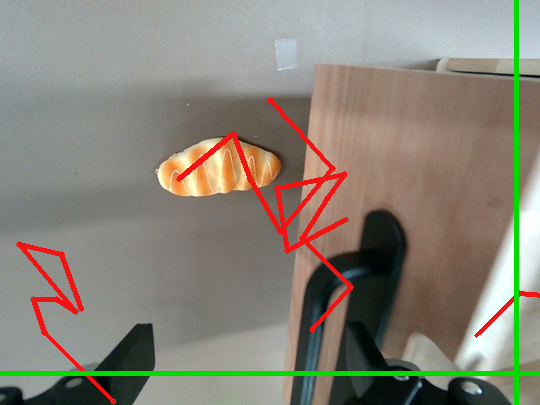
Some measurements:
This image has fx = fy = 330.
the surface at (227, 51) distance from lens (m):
0.336
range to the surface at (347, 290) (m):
0.178
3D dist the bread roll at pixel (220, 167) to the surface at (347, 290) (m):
0.212
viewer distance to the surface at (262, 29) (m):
0.338
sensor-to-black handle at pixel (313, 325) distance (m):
0.149
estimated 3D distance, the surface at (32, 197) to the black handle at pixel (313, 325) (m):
0.335
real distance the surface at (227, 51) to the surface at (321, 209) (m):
0.220
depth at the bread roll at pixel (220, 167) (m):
0.346
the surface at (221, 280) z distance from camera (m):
0.449
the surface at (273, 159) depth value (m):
0.378
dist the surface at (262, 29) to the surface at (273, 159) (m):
0.136
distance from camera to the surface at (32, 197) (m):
0.338
